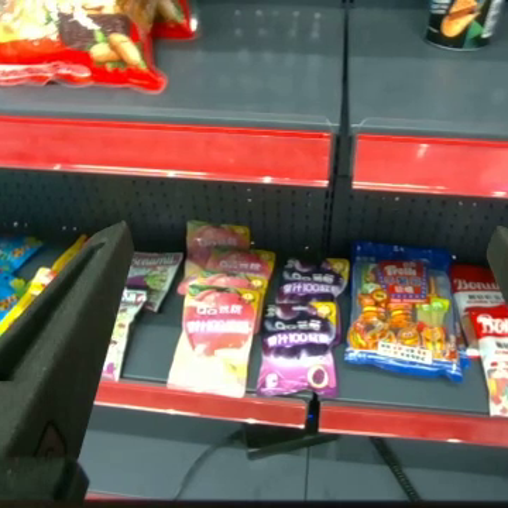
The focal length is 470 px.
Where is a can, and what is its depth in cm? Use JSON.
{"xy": [466, 35], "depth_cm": 44.2}
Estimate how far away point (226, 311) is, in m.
0.681
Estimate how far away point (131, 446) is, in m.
0.924
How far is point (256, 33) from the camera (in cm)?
48.7
